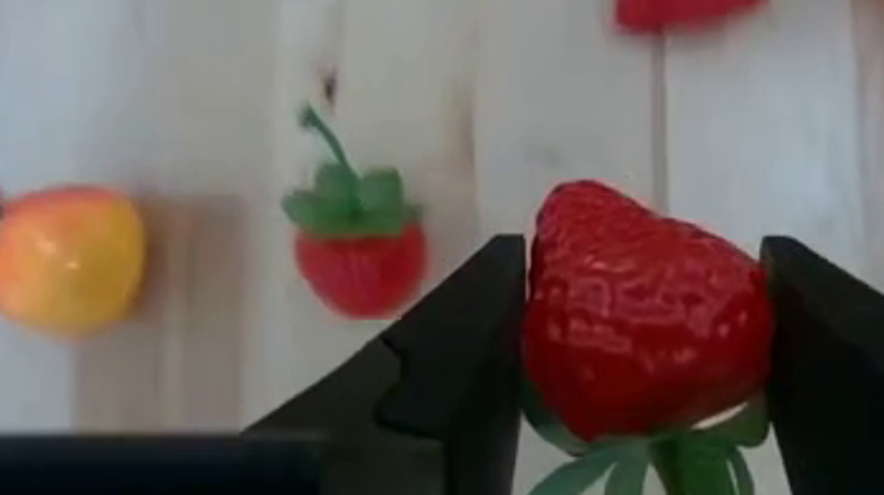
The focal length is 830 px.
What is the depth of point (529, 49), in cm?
19.2
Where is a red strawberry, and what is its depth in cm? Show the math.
Pixel: (651, 308)
Opposite edges: (636, 435), (659, 215)
Size in the image = √((659 - 636)² + (435 - 215)²) = 221 px
Actual size ≈ 2.6 cm
Depth = focal length · actual size / size in the image = 830 · 2.6 / 221 = 9.8 cm
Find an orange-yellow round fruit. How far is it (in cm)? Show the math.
Pixel: (64, 255)
Opposite edges: (64, 189), (64, 333)
Size in the image = 333 - 189 = 144 px
Actual size ≈ 2.9 cm
Depth = focal length · actual size / size in the image = 830 · 2.9 / 144 = 16.7 cm
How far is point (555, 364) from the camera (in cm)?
8.9
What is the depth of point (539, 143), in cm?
18.9
